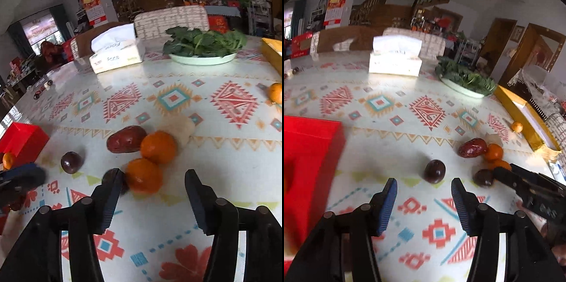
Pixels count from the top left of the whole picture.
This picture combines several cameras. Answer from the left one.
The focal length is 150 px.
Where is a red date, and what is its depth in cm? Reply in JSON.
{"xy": [127, 138], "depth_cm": 15.2}
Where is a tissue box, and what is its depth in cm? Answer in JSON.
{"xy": [116, 54], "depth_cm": 33.5}
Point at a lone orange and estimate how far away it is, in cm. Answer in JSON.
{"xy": [278, 92], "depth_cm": 14.5}
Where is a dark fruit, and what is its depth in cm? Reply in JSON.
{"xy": [71, 162], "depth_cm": 15.8}
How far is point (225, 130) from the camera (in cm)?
15.9
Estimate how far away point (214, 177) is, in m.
0.128
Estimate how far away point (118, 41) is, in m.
0.340
